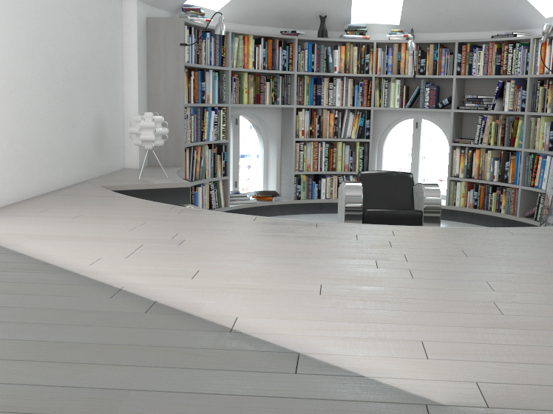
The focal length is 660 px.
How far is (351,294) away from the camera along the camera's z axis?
224cm

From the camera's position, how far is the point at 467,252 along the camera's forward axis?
9.48 feet

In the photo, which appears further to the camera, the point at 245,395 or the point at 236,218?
the point at 236,218

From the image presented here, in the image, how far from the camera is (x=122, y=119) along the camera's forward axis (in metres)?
5.85

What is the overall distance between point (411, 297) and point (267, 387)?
855 mm

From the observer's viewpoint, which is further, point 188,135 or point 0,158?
point 188,135

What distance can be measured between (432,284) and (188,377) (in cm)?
113

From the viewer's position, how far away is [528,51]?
665 centimetres

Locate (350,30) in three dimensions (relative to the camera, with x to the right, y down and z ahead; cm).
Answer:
(86, -206, 758)

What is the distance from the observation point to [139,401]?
1439mm

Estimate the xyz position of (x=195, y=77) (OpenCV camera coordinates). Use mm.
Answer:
(-794, -1272, 6477)

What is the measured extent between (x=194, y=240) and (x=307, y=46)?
495cm

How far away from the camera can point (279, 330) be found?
74.2 inches

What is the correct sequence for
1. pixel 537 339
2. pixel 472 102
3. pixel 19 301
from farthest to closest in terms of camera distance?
1. pixel 472 102
2. pixel 19 301
3. pixel 537 339

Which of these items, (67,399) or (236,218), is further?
(236,218)

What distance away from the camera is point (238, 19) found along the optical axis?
7.27 meters

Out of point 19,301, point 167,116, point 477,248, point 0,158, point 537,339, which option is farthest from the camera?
point 167,116

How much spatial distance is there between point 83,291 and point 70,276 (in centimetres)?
20

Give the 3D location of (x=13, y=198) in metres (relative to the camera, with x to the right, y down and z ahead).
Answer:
(-1.56, -0.05, 3.97)

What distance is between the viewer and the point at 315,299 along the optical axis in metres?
2.18

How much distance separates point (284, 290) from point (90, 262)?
32.9 inches

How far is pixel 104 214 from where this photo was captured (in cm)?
366

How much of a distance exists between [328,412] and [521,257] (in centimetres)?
172
